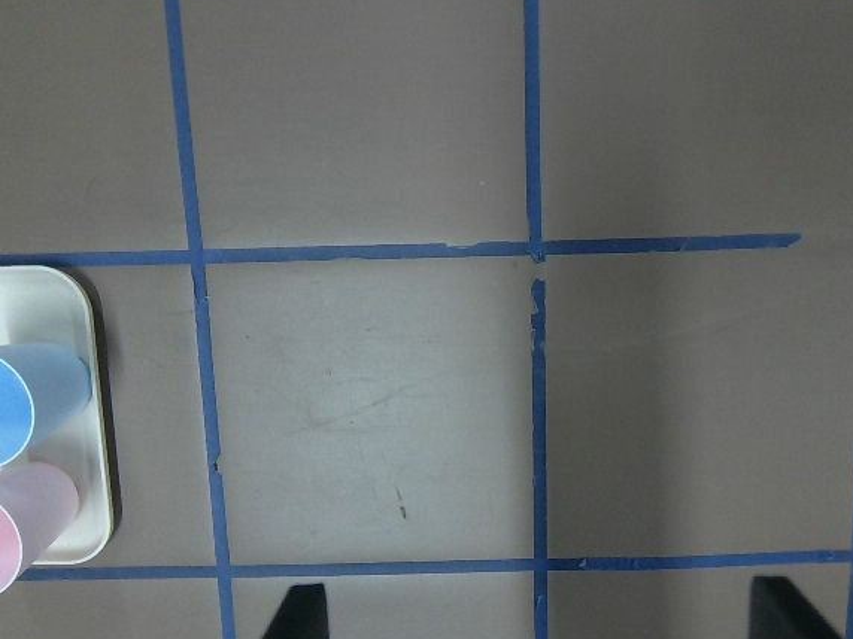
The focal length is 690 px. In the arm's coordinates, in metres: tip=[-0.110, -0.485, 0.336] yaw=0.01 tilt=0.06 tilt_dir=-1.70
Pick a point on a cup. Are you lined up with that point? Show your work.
Cup: at (45, 380)
Going straight down, the gripper lands at: (501, 349)
Error right in the picture ≈ -0.305 m
Error up in the picture ≈ -0.010 m
Picture right, in the arm's axes = (cos(yaw), sin(yaw)) = (cos(0.01), sin(0.01)) = (1.000, 0.010)
Picture up, in the arm's axes = (-sin(yaw), cos(yaw)) = (-0.010, 1.000)
Move = error right × picture right + error up × picture up = -0.305 × (1.000, 0.010) + (-0.010) × (-0.010, 1.000) = (-0.305, -0.013) m
Target = tip + move = (-0.110, -0.485) + (-0.305, -0.013) = (-0.415, -0.498) m
Length of the move = √((-0.305)² + (-0.013)²) = 0.305 m
Lined up (within 0.02 m)? 0.305 ≥ 0.02, so no
